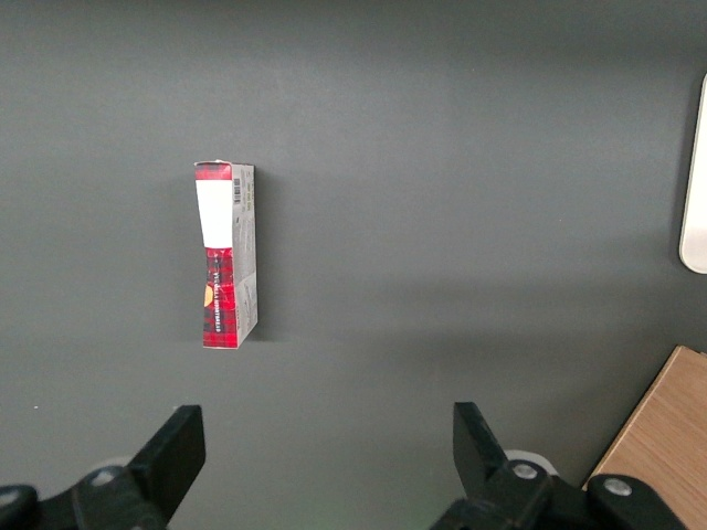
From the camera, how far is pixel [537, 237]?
0.537m.

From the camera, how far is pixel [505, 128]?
0.507m.

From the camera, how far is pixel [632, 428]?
0.571m.

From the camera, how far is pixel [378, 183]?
0.523m.

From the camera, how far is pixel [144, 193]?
0.522m.

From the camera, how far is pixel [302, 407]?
0.591m.

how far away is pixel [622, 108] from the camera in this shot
0.504m.

